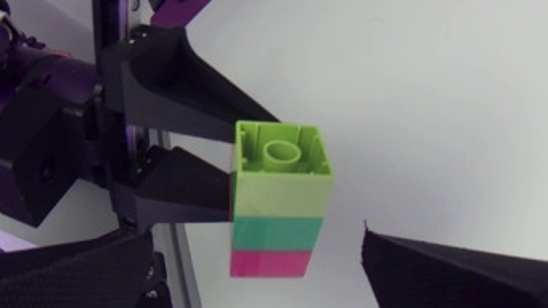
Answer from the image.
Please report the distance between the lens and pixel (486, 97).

It's roughly 25.1 cm from the lens.

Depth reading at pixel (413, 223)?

The camera is 25.1 cm from pixel (413, 223).

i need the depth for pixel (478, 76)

26.2 cm, roughly.

